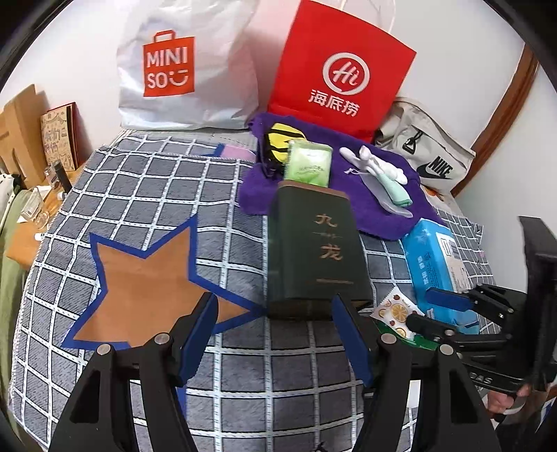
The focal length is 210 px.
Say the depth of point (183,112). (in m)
around 0.262 m
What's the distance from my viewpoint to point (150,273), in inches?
around 6.8 in
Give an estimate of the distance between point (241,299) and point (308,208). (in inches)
around 4.0 in
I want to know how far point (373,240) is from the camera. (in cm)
around 27.5 cm
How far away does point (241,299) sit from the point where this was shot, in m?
around 0.186 m
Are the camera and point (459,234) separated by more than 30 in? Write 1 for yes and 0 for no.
0
